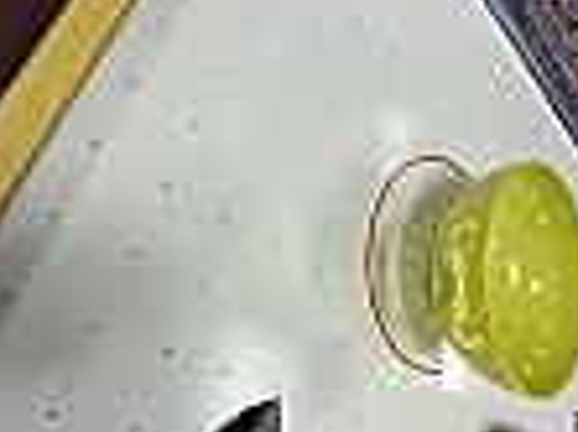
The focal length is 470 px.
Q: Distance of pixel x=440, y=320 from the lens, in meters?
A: 0.204 m
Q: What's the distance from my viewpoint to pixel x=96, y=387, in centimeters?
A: 15.6 cm
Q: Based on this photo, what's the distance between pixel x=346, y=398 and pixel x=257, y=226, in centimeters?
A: 9.2 cm
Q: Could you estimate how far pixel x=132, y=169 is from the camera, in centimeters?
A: 16.8 cm
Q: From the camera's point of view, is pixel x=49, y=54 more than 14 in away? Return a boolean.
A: False
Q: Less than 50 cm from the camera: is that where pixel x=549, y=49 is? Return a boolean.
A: True
